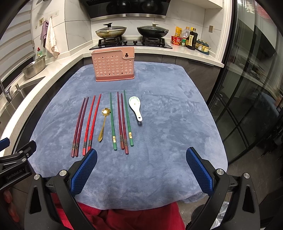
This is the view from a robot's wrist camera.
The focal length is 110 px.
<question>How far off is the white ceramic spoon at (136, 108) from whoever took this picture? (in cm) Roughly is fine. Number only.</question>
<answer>35</answer>
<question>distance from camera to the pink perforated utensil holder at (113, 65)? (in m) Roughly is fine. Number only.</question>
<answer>0.42</answer>
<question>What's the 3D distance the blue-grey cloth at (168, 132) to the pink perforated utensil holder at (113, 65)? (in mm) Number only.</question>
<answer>354</answer>
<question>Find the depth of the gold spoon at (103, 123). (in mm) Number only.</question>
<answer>313</answer>
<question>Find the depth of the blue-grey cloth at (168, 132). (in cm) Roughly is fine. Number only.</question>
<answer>30</answer>
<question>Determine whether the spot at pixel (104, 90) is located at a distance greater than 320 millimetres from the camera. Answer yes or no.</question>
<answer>Yes</answer>
